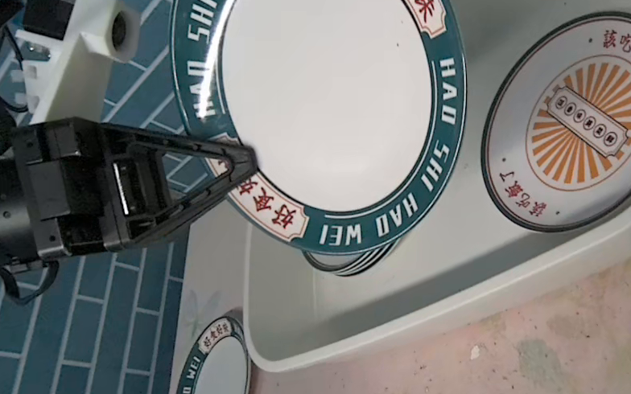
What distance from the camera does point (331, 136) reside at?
32.9cm

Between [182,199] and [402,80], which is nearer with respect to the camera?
[402,80]

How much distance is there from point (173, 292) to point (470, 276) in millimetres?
651

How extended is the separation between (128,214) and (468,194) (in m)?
0.29

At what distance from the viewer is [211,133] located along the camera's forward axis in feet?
1.18

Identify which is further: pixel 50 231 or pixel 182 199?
pixel 182 199

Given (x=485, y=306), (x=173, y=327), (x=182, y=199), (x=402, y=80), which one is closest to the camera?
(x=402, y=80)

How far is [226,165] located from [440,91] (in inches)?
5.53

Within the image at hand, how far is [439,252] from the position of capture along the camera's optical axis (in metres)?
0.51

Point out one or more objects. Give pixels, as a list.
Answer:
- dark teal lettered band [447,111]

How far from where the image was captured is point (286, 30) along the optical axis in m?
0.33

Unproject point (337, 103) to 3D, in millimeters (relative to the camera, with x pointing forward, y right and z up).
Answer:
(321, 16, 49)

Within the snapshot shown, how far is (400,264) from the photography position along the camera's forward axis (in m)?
0.55

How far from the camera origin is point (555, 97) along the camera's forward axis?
0.44m

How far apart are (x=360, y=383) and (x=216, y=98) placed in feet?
1.02

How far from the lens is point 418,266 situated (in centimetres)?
52.4

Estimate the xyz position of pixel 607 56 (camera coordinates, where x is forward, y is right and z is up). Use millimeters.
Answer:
(409, 238, 110)

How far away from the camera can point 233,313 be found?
0.79 metres
